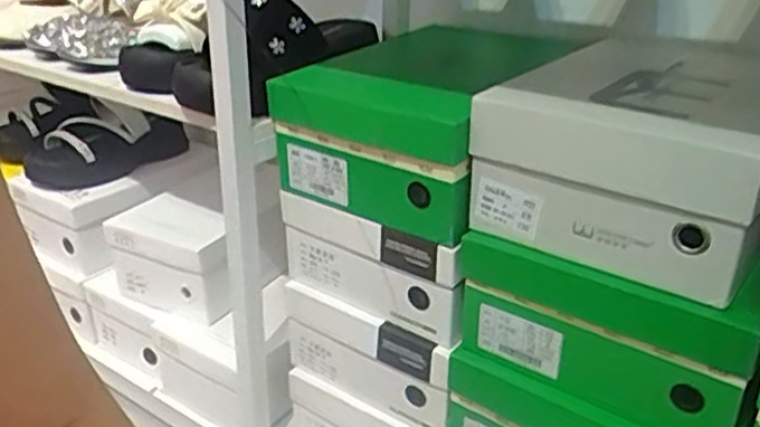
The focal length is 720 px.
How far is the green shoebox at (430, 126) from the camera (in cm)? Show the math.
Opposite edges: (282, 187), (583, 41)
Real size ≈ 35.5 cm
Apparent size = sqrt((583 - 282)^2 + (187 - 41)^2) = 335 px
Distance from the camera = focal length * real size / apparent size = 720 * 35.5 / 335 = 76.3 cm
